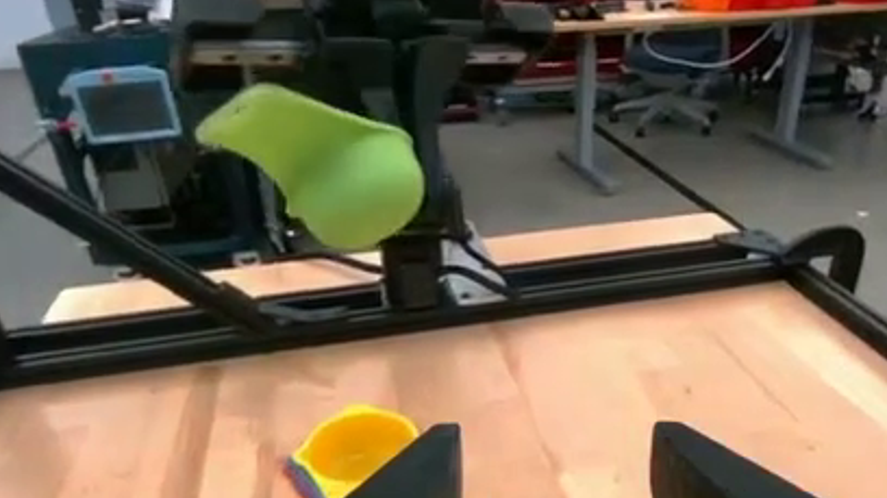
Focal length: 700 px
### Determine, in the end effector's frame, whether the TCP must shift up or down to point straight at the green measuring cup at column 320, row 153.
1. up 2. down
1.

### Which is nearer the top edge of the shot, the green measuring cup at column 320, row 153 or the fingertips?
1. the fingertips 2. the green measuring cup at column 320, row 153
2.

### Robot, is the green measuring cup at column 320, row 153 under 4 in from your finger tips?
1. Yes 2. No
2.

